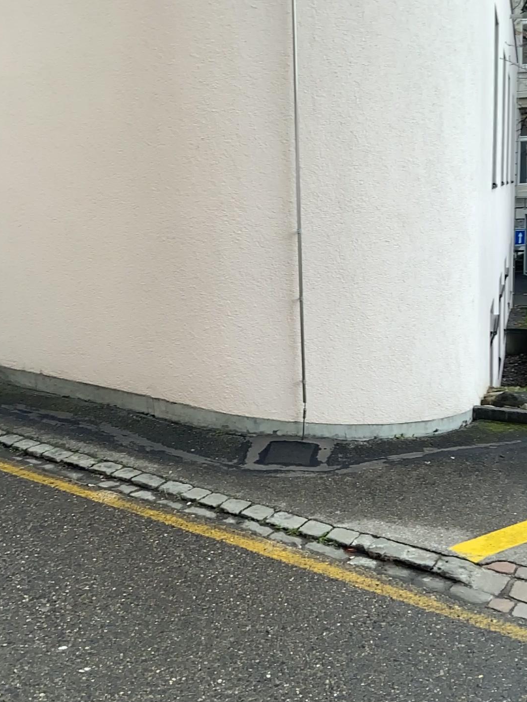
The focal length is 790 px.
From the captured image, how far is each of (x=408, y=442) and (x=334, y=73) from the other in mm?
2282

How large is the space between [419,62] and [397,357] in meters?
1.82

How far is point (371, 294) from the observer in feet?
15.8

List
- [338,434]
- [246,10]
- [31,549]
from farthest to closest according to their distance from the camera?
[338,434] > [246,10] > [31,549]

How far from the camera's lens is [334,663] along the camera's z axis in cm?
265

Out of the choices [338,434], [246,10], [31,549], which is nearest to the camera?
[31,549]

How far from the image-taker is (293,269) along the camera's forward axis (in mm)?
4692

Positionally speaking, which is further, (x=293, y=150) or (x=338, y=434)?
(x=338, y=434)

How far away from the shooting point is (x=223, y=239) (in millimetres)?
4737

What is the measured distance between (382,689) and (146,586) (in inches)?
43.0

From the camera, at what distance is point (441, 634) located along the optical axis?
111 inches

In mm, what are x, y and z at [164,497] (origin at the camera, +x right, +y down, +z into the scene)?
(-514, 762, 4121)

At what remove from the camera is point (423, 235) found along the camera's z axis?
4909mm

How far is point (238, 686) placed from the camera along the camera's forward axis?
2.54 metres

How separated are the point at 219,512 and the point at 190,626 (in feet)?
3.44

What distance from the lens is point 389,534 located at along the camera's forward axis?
11.9 feet

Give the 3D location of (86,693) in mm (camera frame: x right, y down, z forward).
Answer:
(-554, 1075, 2515)

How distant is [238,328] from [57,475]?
1.36 metres

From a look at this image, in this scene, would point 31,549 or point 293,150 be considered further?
point 293,150

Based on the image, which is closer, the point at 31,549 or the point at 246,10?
the point at 31,549

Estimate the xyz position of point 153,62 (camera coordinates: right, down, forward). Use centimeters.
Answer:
(-66, -174, 469)

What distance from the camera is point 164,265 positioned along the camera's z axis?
4.94 meters

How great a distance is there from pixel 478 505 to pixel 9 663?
7.62 feet
